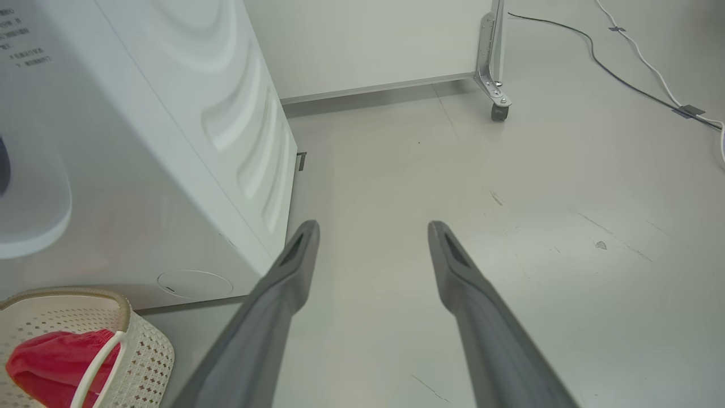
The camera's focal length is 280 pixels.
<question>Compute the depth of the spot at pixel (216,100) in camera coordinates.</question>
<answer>The camera is 14.9 inches from the spot at pixel (216,100).</answer>
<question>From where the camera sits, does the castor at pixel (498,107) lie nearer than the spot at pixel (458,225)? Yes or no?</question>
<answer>no</answer>
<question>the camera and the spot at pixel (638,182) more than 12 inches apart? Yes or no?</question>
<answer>yes</answer>
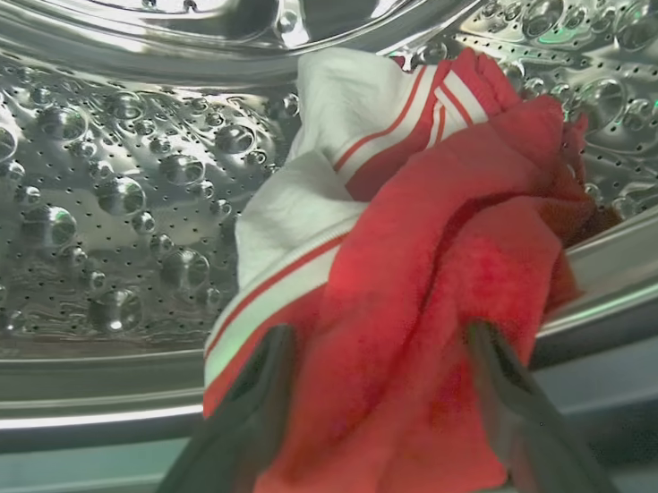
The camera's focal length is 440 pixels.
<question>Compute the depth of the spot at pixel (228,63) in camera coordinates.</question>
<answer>The camera is 12.4 inches from the spot at pixel (228,63).</answer>
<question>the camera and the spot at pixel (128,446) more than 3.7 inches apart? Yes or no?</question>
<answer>yes</answer>
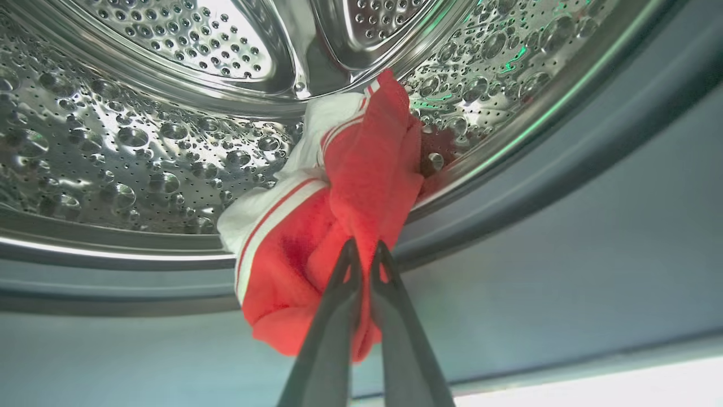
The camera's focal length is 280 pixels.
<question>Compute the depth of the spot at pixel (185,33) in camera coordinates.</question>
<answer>The camera is 10.9 inches from the spot at pixel (185,33).</answer>
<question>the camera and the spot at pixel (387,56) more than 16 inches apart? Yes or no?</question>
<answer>no</answer>
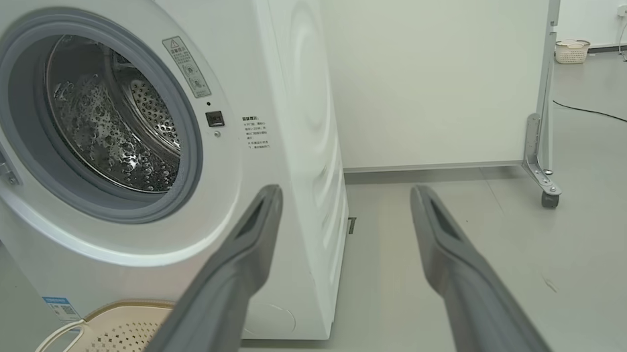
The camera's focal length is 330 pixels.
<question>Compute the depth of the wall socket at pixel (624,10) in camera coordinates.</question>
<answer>The camera is 92.7 inches from the wall socket at pixel (624,10).</answer>
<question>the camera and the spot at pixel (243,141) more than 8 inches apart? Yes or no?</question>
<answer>yes</answer>
